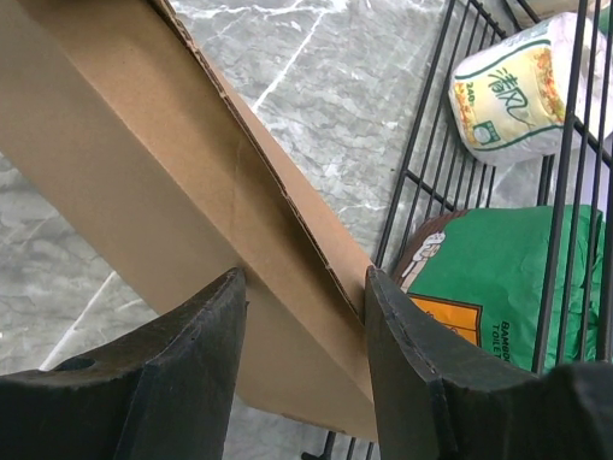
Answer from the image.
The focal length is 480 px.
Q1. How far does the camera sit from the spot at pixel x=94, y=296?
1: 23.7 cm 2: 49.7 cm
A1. 1

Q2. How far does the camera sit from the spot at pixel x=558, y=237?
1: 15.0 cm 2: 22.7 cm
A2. 2

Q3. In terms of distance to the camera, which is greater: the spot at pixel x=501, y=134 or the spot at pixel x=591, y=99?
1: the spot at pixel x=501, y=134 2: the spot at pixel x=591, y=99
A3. 1

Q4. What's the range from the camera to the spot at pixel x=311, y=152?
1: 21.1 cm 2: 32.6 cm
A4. 2

